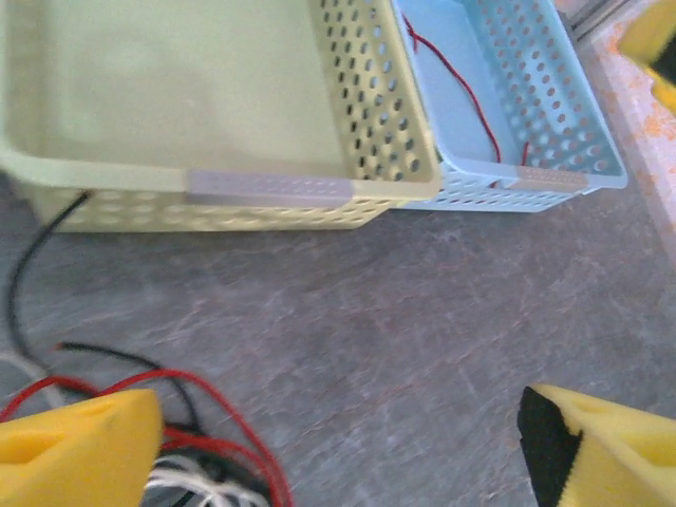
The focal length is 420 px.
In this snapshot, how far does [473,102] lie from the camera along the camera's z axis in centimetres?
42.2

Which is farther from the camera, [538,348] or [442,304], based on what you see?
[538,348]

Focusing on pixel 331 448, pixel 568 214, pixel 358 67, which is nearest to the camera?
pixel 331 448

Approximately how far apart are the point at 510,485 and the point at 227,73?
1.159 feet

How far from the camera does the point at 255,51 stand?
1.028 ft

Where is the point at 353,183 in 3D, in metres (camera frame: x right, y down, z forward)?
(0.010, -0.035, 0.207)

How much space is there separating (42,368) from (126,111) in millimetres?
152

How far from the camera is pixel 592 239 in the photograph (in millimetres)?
441

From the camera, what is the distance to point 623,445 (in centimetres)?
6.5

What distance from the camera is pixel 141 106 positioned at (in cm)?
25.6

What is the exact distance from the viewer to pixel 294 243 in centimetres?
27.7

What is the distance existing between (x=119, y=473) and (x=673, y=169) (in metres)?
0.71

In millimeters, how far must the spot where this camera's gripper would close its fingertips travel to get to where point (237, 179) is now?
115

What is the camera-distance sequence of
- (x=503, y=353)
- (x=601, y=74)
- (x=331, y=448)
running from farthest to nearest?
(x=601, y=74), (x=503, y=353), (x=331, y=448)

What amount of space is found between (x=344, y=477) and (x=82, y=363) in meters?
0.15

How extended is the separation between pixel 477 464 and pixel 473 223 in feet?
0.63

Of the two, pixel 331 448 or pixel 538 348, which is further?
pixel 538 348

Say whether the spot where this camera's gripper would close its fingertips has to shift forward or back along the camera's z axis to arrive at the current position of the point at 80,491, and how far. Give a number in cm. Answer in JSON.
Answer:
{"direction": "back", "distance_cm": 2.6}

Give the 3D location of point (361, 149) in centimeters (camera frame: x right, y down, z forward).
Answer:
(2.1, -7.5, 29.8)

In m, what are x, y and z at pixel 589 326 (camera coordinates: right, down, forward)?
(0.242, 0.068, 0.388)

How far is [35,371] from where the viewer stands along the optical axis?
19.2 cm

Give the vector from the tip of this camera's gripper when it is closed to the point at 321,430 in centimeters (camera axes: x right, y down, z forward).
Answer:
(-0.8, 6.9, 15.0)

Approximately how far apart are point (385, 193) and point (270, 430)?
14.4cm

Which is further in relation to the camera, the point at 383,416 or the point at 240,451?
the point at 383,416

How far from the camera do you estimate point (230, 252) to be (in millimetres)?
255

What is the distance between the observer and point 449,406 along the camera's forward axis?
28.8cm

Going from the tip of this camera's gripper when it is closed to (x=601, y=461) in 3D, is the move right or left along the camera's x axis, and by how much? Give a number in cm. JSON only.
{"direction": "right", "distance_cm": 4.1}
